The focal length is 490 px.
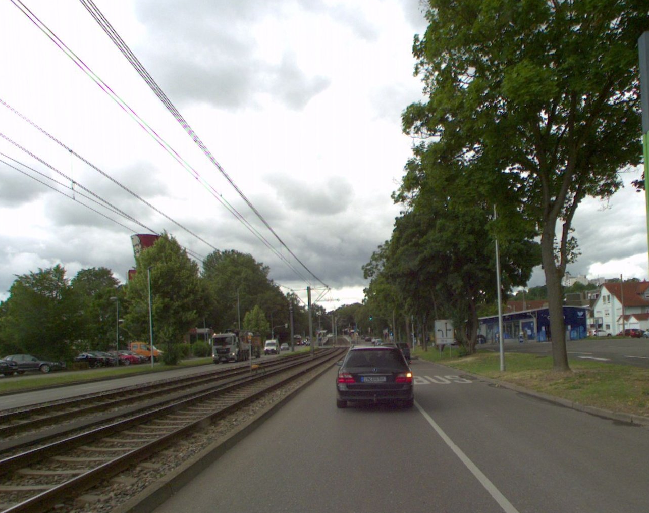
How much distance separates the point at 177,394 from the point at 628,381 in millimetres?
12411

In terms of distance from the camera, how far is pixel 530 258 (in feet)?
95.6

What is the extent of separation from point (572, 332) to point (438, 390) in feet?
173

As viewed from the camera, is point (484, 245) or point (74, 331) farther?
point (74, 331)

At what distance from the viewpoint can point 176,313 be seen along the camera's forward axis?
44.1 meters

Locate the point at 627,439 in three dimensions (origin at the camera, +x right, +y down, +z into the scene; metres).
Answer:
(4.49, 2.63, 6.62)

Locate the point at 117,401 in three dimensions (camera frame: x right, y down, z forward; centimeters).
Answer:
(-633, 442, 1504)

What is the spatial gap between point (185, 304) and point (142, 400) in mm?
30726

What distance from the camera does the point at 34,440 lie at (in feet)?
25.2

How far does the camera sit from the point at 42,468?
20.1 feet

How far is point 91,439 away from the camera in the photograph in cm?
778

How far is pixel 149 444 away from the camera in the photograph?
6464 millimetres

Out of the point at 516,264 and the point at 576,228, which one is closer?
the point at 576,228

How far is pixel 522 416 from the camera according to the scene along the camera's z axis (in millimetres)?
8975

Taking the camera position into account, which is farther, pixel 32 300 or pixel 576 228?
pixel 32 300

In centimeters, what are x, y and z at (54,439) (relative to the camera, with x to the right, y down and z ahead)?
(-445, 299, 805)

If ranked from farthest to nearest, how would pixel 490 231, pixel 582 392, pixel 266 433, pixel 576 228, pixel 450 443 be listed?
pixel 576 228
pixel 490 231
pixel 582 392
pixel 266 433
pixel 450 443

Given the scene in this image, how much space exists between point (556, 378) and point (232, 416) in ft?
30.4

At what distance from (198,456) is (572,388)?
31.2 feet

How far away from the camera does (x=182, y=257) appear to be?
4611 centimetres

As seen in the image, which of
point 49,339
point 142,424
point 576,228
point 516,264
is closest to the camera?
point 142,424

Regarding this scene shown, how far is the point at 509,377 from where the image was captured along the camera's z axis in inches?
625

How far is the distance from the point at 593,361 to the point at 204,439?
52.8 feet
